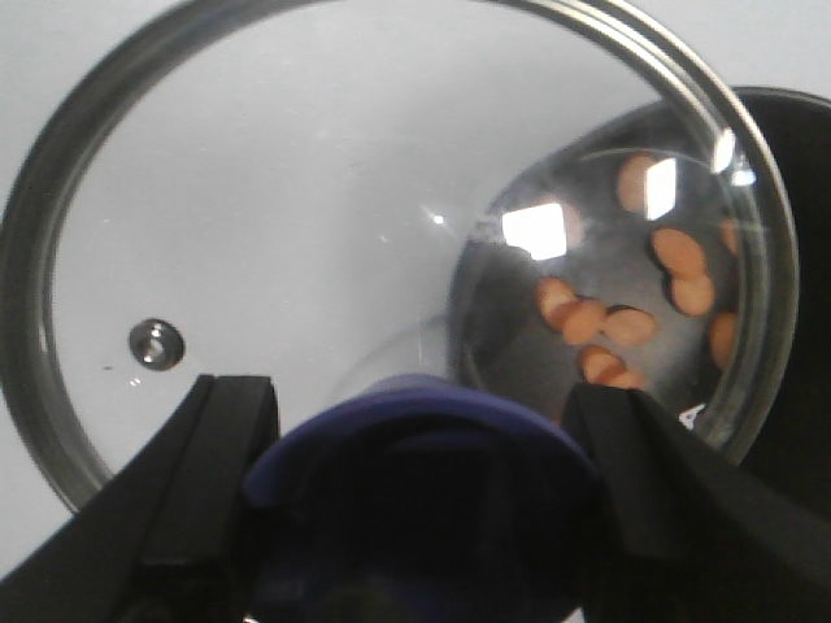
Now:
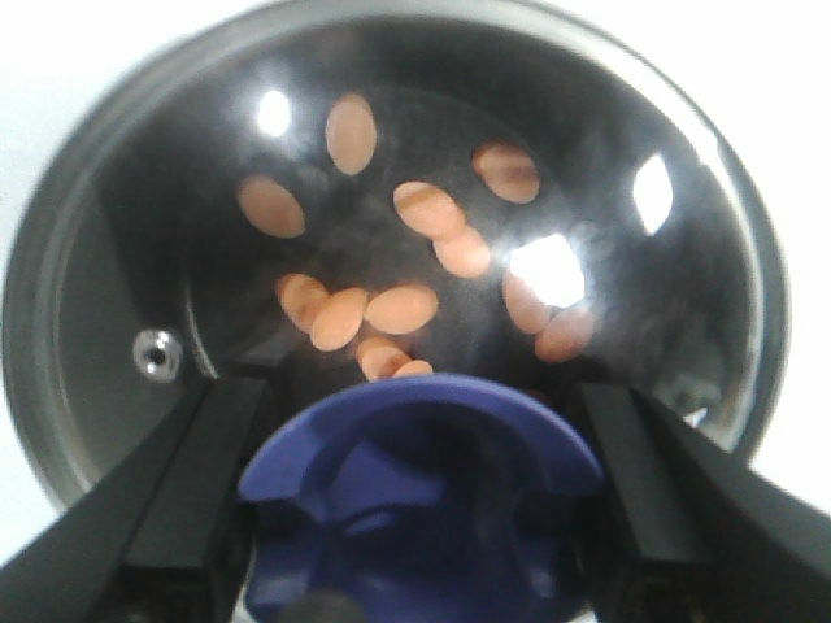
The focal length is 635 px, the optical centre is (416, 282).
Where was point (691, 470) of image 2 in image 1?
on the gripper
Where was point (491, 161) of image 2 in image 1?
[728, 227]
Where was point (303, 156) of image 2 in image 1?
[589, 187]
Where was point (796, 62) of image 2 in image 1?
out of view
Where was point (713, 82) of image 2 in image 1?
out of view
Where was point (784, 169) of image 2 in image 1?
out of view
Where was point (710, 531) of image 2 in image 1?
on the gripper
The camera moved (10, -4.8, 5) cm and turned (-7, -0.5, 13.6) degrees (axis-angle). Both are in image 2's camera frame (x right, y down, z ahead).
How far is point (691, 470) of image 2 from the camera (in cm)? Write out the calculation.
Match in image 1: it moves with the camera, so can't triangulate
Depth by eye: about 8.6 cm
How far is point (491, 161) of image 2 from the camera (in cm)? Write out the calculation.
Match in image 1: (728, 227)
Lens distortion: small
Corrected for the turn = (728, 227) rotated by (7, 0.5, -13.6) degrees = (711, 73)
Disparity in x = 711 - 491 = 220 px
Pixels from centre = 711 - 416 = 295 px
Depth = (focal length * move right - pixels from centre * move ahead) / disparity = (635 * 10 - 295 * 5) / 220 = (6350 - 1475) / 220 = 4875 / 220 = 22.2 cm
